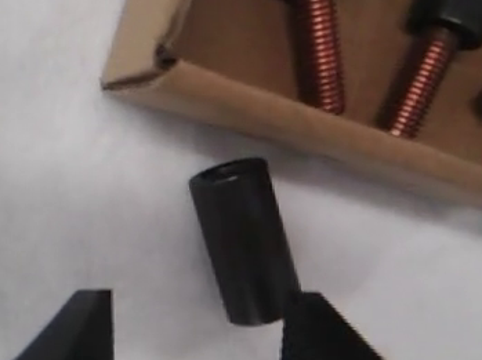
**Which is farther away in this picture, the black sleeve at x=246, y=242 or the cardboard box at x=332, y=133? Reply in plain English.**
Of the black sleeve at x=246, y=242 and the cardboard box at x=332, y=133, the one farther from the camera is the black sleeve.

